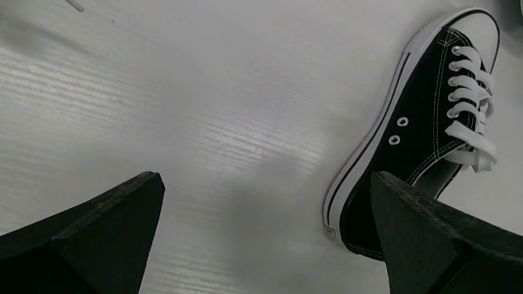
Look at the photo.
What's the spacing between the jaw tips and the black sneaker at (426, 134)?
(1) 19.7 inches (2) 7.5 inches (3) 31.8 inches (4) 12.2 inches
2
